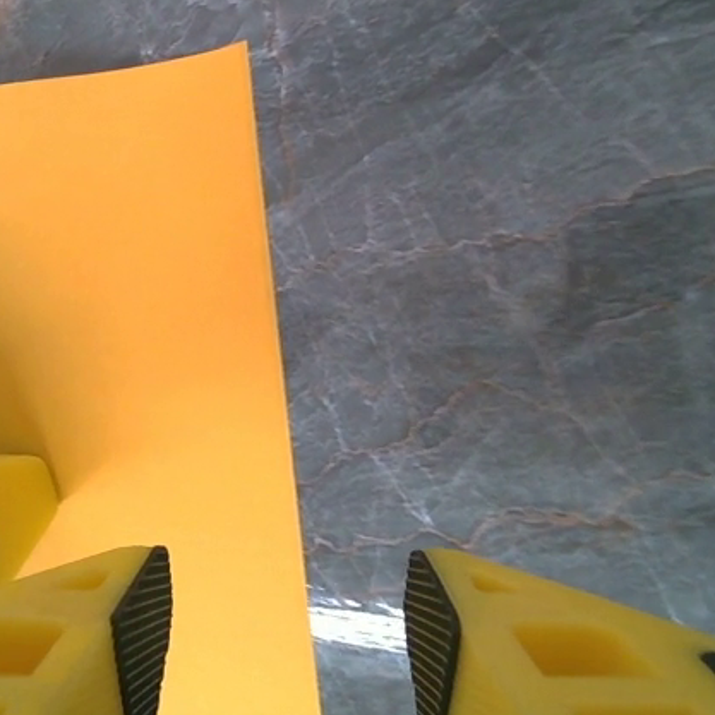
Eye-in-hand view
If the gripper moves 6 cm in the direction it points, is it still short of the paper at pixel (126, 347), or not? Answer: yes
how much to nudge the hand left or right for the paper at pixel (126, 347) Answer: left: 4.1 cm
